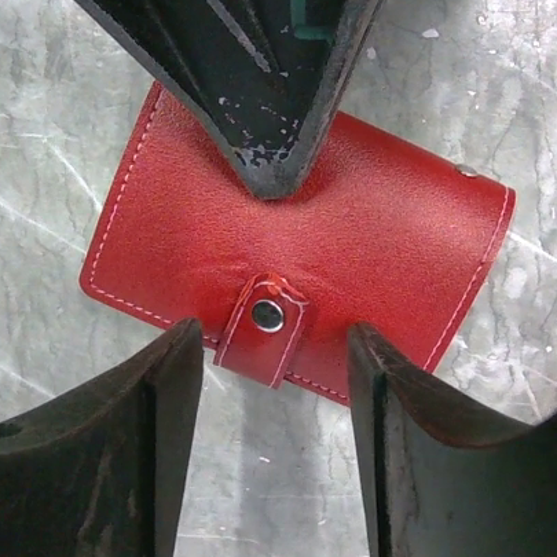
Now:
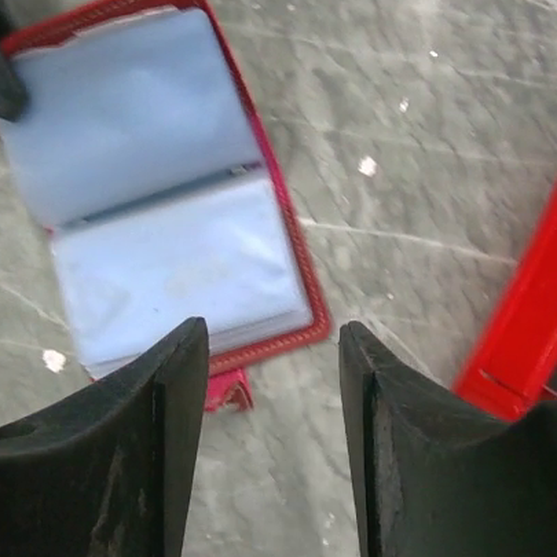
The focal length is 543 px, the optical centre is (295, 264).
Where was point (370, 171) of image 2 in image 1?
out of view
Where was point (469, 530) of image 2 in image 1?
on the gripper
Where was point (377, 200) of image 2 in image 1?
out of view
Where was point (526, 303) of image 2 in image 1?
out of view
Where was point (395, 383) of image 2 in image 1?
on the gripper
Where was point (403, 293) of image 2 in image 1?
out of view
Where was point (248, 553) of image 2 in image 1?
out of view
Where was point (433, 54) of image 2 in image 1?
out of view
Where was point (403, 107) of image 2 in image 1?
out of view
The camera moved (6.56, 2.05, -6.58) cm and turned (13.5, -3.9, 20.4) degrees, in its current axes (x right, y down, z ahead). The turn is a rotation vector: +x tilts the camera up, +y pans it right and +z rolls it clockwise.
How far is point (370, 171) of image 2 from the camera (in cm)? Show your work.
In image 1: out of view, so can't triangulate
Depth ≈ 22.8 cm
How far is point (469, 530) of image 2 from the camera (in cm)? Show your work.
In image 1: it moves with the camera, so can't triangulate
Depth ≈ 5.6 cm
